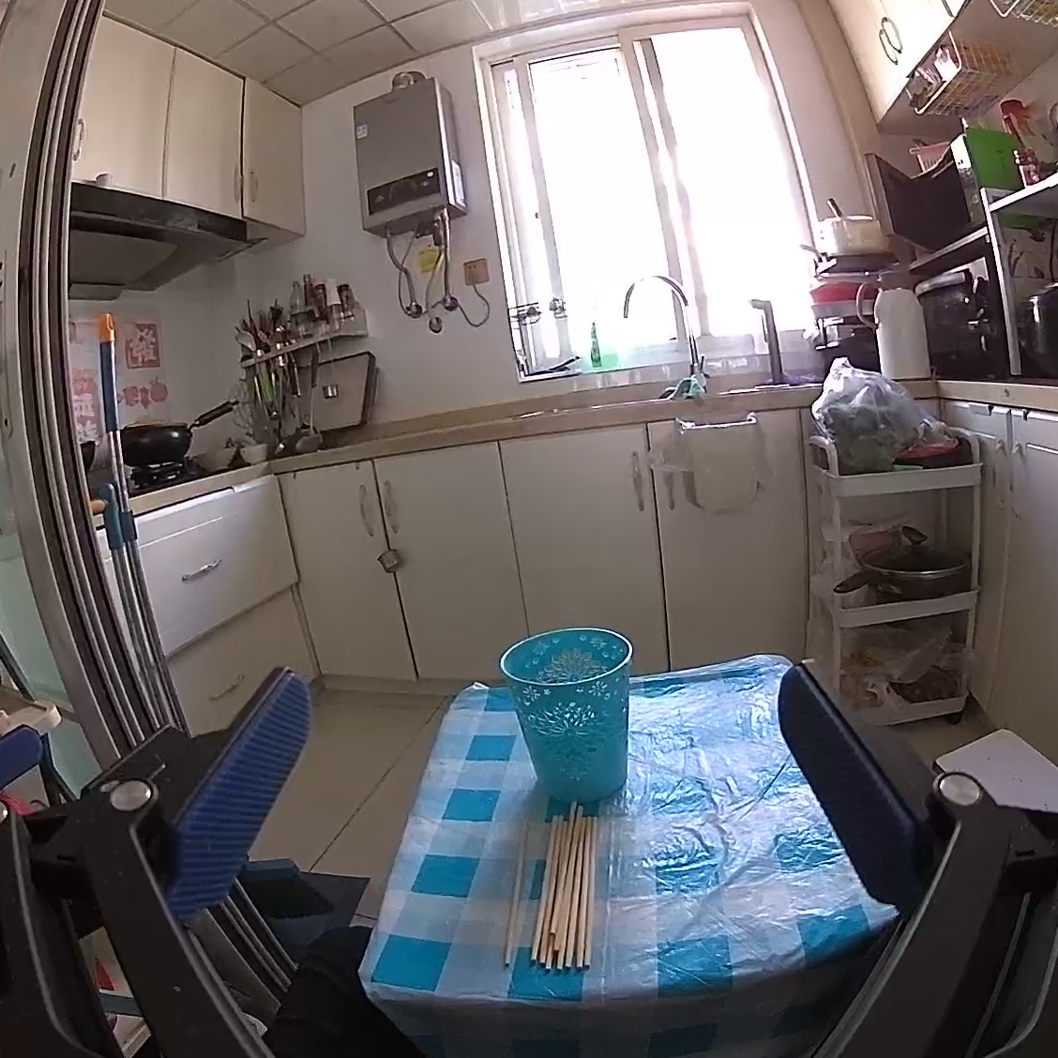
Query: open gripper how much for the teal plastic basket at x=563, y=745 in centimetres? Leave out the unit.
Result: 10.9
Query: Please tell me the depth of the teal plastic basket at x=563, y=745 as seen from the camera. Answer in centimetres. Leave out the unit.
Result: 54.1
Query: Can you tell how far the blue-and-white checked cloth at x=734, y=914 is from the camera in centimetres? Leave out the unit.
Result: 36.5
